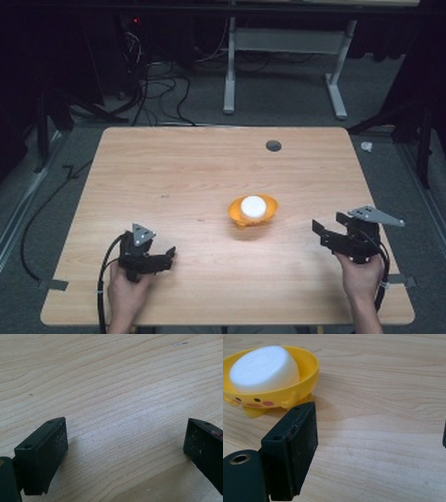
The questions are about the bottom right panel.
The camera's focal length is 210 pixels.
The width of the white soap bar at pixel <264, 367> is 6.3 cm.
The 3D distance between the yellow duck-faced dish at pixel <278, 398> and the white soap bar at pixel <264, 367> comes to 3.5 cm.
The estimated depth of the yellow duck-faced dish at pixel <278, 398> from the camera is 19.7 cm.
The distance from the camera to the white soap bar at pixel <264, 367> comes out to 20.3 cm.
